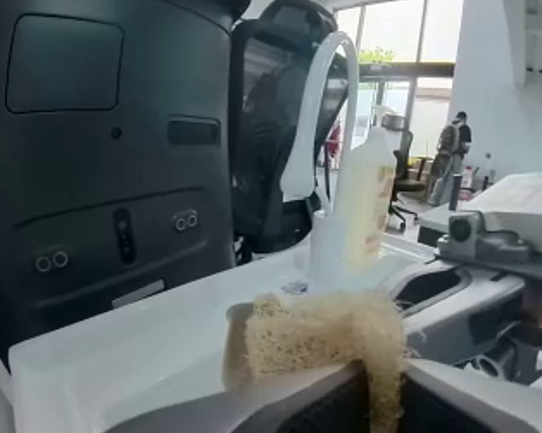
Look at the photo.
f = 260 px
- how far away is the sponge at column 306, row 338 from the camera in this shot
A) 99 millimetres B) 338 millimetres C) 183 millimetres D) 627 millimetres
- A) 99 millimetres
- how far away is the spot at column 482, row 61 from the camera in this shot
A) 5740 millimetres B) 2807 millimetres C) 671 millimetres D) 1372 millimetres
- B) 2807 millimetres
- how far away is the spot at column 366, row 59 from the camera in this shot
A) 9263 millimetres B) 17858 millimetres C) 4804 millimetres D) 2492 millimetres
- C) 4804 millimetres
- how far away is the spot at column 299, row 333 from the camera in this shot
A) 71 millimetres B) 100 millimetres
- B) 100 millimetres
- how far away is the spot at column 413, row 328 from the camera in this shot
A) 100 millimetres B) 45 millimetres C) 67 millimetres
- A) 100 millimetres
- how far away is the spot at column 384, row 326 from the camera in this shot
A) 124 millimetres B) 81 millimetres C) 53 millimetres
- B) 81 millimetres
- Give me the depth of the spot at column 442, row 30.
A) 1027 millimetres B) 3443 millimetres C) 1881 millimetres D) 561 millimetres
- B) 3443 millimetres
